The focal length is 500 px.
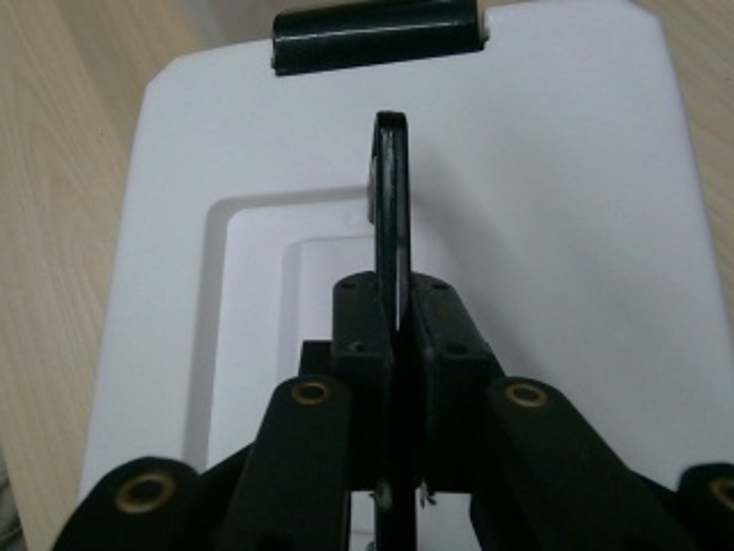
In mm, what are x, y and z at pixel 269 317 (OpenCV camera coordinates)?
(-27, 12, 138)

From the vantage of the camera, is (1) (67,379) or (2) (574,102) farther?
(1) (67,379)

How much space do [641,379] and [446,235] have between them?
0.06 metres

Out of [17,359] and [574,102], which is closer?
[574,102]

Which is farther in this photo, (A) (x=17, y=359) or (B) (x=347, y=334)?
(A) (x=17, y=359)

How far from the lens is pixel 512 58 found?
14.8cm

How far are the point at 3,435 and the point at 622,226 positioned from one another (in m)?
0.27

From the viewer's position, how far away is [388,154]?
9.5 centimetres

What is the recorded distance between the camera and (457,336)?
0.260ft

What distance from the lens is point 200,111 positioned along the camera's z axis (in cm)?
16.6

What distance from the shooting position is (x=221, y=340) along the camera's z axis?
0.14 meters

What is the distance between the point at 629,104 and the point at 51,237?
265 mm

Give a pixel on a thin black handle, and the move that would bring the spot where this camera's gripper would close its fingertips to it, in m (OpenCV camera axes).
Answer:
(388, 196), offset (0.002, -0.021, -0.018)

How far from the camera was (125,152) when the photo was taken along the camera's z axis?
26.7 centimetres

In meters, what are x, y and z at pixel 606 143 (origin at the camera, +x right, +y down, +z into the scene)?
(0.060, -0.033, 0.128)

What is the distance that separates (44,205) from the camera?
0.26 m

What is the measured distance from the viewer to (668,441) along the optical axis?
0.10 meters

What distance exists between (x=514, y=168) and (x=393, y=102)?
4.4 cm
